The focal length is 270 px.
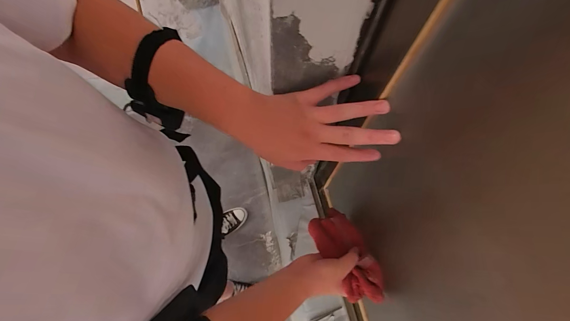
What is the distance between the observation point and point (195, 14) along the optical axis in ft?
4.403

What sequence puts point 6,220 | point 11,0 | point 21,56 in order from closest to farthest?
1. point 6,220
2. point 21,56
3. point 11,0

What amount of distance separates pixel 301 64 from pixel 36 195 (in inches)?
10.82

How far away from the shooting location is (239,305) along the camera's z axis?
41.9 centimetres

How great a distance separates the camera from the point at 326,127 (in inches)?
13.61

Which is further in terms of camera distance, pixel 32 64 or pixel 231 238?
pixel 231 238

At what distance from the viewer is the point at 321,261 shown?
48.0 centimetres

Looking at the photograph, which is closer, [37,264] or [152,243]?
[37,264]

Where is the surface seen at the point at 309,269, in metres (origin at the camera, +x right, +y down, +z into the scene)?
(0.042, 0.185, 0.462)

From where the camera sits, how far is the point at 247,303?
0.421m

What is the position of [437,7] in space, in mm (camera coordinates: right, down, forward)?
(120, -120, 214)

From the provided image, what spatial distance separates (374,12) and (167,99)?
10.17 inches

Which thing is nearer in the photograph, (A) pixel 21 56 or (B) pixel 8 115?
(B) pixel 8 115

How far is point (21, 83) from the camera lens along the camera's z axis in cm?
18.9

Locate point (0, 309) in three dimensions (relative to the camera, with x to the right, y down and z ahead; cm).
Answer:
(-16.4, 8.5, 15.6)

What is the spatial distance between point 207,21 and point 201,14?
41mm

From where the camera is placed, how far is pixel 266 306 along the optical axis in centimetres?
42.1

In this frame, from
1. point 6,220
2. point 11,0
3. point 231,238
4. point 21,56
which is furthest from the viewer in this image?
point 231,238

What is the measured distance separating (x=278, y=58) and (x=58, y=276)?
0.922 ft

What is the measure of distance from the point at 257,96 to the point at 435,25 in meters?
0.198

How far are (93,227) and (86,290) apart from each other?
0.162 ft

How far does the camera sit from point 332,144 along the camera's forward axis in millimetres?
357

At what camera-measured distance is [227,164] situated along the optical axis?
1.672 metres
